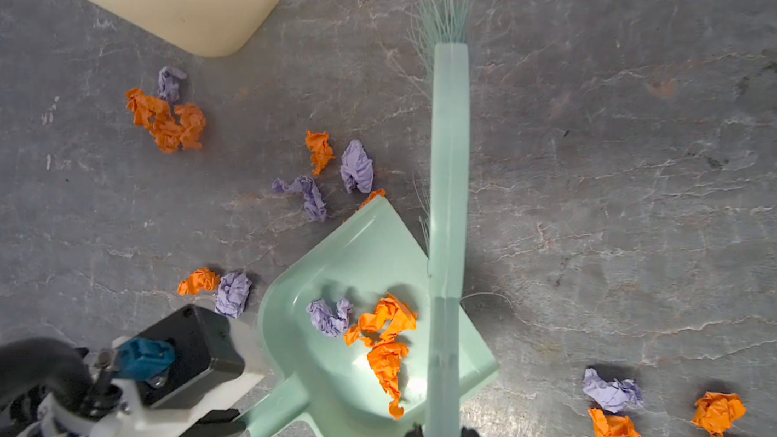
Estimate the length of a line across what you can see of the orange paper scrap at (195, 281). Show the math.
True size ~ 3.8 cm
Edges: (179, 285), (219, 276)
Size in pixels = sqrt((219 - 179)**2 + (285 - 276)**2) = 41 px
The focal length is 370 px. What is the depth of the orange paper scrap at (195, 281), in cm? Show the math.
Distance = focal length * true size / size in pixels = 370 * 3.8 / 41 = 34.3 cm
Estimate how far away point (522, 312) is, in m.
0.307
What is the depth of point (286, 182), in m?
0.357
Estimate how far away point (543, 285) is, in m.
0.303
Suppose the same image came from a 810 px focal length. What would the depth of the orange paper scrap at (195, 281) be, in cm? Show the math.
Distance = focal length * true size / size in pixels = 810 * 3.8 / 41 = 75.1 cm
